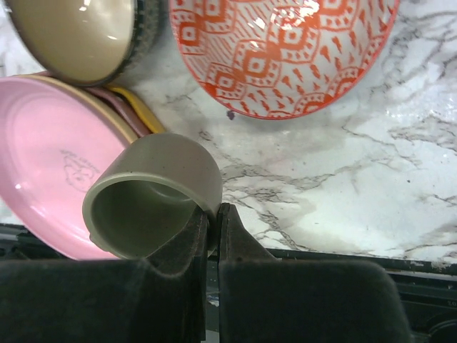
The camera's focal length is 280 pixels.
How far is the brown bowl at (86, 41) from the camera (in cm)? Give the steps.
True size ≈ 9.7 cm
Edges: (24, 43), (152, 43)
Size in the image = 152 - 24 = 128 px
Distance from the camera = focal length · true size / size in the image = 280 · 9.7 / 128 = 21.2 cm
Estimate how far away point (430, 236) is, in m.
0.222
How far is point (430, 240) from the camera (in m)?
0.223
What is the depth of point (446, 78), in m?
0.174
